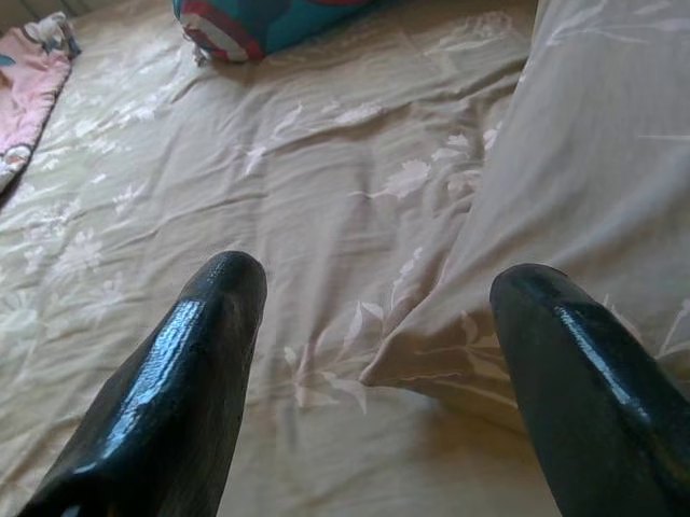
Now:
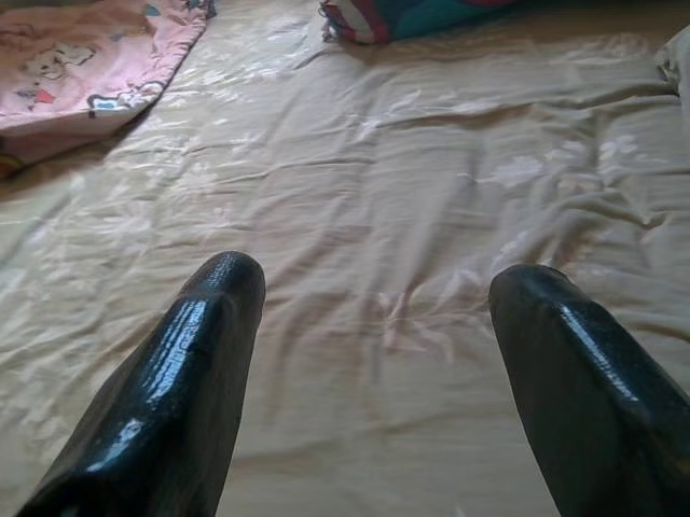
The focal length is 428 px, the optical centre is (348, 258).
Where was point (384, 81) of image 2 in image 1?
[264, 101]
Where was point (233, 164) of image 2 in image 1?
[118, 226]
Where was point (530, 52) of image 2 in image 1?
[404, 45]
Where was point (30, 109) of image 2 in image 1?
out of view
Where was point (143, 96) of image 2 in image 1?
[9, 164]
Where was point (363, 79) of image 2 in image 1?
[243, 102]
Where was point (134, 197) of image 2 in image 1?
[13, 287]
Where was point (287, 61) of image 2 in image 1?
[163, 95]
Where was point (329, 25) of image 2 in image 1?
[199, 48]
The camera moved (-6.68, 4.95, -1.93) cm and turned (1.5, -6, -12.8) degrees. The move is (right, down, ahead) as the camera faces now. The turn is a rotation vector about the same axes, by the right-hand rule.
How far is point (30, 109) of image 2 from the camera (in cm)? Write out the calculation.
Match in image 1: out of view, so can't triangulate
Estimated depth ≈ 81.6 cm
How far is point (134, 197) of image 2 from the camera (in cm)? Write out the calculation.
Match in image 1: (13, 287)
Lens distortion: small
Corrected for the turn = (13, 287) rotated by (-1.5, 6, 12.8) degrees = (80, 231)
Disparity in x = 80 − 134 = -54 px
Pixels from centre = 80 − 348 = -268 px
Depth = (focal length × move right − pixels from centre × move ahead) / disparity = (428 × (-6.68) − (-268) × (-1.93)) / (-54) = (-2859.04 − 517.24) / (-54) = -3376.28 / (-54) = 62.5 cm
